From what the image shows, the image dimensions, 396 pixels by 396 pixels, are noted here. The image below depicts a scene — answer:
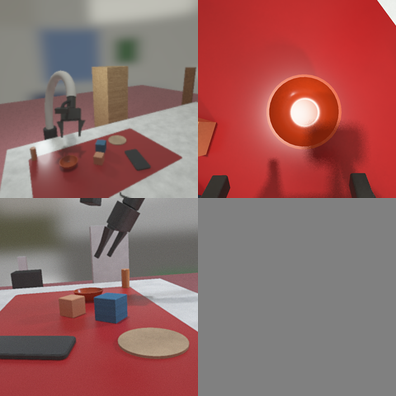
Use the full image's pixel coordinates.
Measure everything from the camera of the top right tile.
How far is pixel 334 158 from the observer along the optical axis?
0.233m

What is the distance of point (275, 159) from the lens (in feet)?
0.782

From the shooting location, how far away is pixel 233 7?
270 mm

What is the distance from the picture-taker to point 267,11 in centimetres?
26.6

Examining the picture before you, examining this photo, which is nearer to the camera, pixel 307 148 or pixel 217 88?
pixel 307 148

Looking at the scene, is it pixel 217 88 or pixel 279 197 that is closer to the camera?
pixel 279 197

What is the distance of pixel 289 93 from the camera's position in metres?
0.238

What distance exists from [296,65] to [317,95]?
0.048 metres

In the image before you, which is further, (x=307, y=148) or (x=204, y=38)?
(x=204, y=38)

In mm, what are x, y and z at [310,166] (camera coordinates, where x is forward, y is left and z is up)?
(234, -16, -80)

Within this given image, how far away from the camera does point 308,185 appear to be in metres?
0.231

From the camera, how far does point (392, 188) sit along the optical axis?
0.223m

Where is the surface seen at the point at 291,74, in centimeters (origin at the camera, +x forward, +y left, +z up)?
(25.1, 0.7, 3.1)

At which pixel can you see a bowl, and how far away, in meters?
[303,112], 0.239 meters

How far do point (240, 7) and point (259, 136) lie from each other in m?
0.173

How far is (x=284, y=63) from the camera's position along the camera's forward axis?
0.254 m

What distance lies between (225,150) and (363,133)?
168 mm
